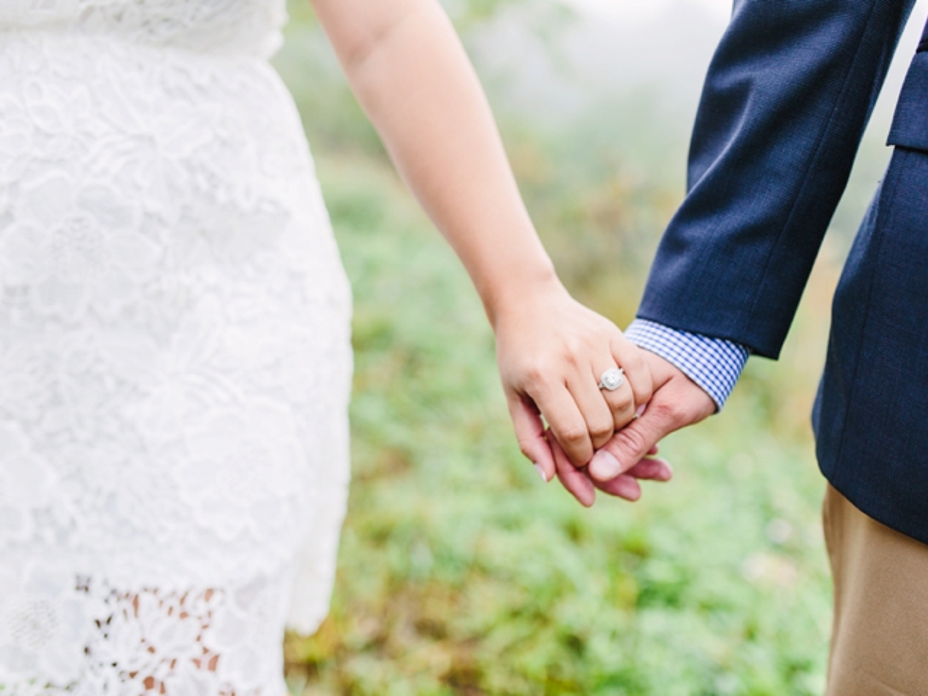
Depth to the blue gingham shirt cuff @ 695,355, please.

801mm or so.

